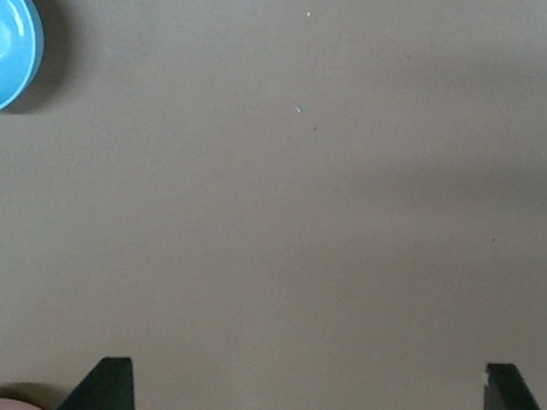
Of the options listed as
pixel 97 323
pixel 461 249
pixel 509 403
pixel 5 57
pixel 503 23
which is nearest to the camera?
pixel 509 403

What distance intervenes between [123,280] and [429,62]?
35.8cm

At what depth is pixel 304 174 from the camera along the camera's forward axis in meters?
0.556

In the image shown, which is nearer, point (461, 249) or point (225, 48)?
point (225, 48)

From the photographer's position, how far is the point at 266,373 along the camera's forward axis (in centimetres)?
62.4

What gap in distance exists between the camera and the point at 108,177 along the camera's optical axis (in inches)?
22.63

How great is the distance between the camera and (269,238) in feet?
1.900

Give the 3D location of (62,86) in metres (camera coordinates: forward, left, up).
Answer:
(0.552, 0.187, 0.107)

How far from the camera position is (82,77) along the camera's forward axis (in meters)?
0.548

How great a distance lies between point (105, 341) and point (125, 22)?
314 mm

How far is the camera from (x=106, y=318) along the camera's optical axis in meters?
0.620

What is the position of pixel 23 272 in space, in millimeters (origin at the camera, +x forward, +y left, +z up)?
(612, 238, -64)

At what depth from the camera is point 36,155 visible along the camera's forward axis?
57.5 cm

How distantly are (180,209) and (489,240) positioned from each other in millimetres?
297

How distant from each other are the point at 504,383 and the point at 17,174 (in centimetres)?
53.7

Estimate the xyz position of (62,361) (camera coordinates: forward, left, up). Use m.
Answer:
(0.639, 0.210, -0.157)

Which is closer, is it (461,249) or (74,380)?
(461,249)

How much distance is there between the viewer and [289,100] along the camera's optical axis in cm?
53.7

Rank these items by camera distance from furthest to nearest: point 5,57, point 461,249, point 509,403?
1. point 461,249
2. point 5,57
3. point 509,403

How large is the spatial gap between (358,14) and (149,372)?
0.410 meters

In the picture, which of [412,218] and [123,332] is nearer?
[412,218]

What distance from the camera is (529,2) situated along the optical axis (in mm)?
490

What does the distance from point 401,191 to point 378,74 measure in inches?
4.40
